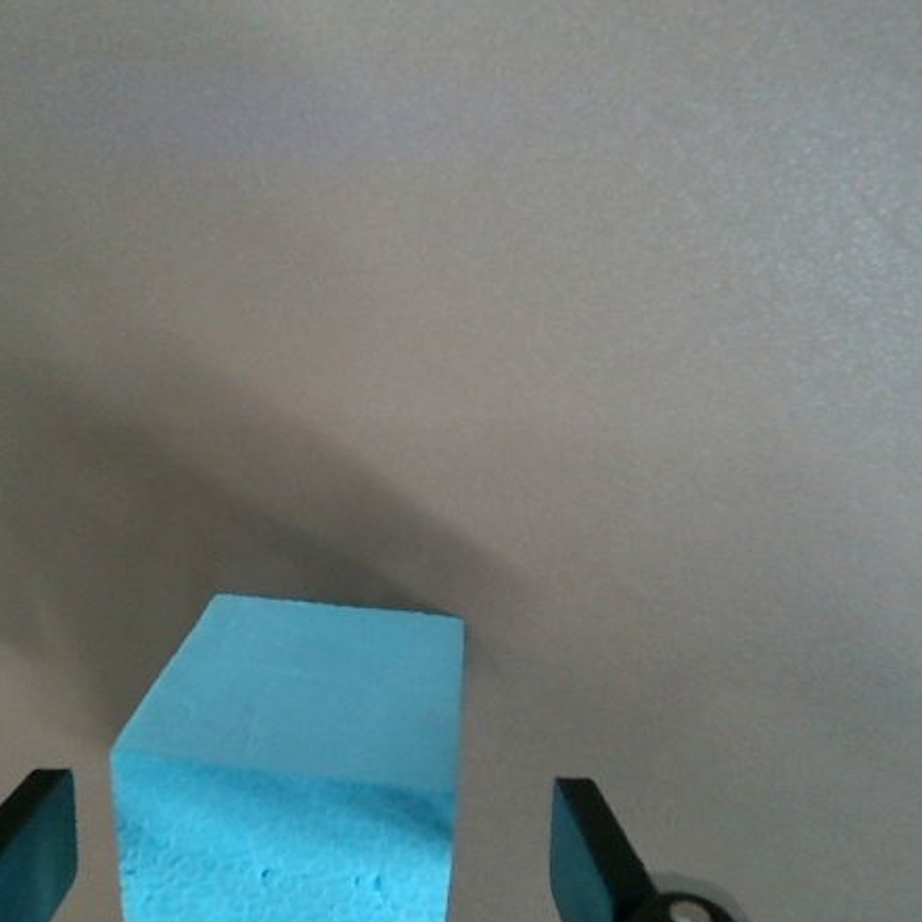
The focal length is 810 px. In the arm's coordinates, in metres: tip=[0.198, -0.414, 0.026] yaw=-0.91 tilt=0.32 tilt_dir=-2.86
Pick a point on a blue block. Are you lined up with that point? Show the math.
Blue block: pixel (287, 816)
Going straight down, the gripper lands at: (315, 817)
Offset right in the picture ≈ 0.002 m
Offset up in the picture ≈ 0.027 m
Picture right, in the arm's axes = (cos(yaw), sin(yaw)) = (cos(-0.91), sin(-0.91)) = (0.614, -0.790)
Picture up, in the arm's axes = (-sin(yaw), cos(yaw)) = (0.790, 0.614)
Move = offset right · picture right + offset up · picture up = 0.002 · (0.614, -0.790) + 0.027 · (0.790, 0.614) = (0.023, 0.015) m
Target = tip + move = (0.198, -0.414) + (0.023, 0.015) = (0.221, -0.399) m
Length of the move = √(0.023² + 0.015²) = 0.027 m
Lined up (within 0.02 m)? 0.027 ≥ 0.02, so no
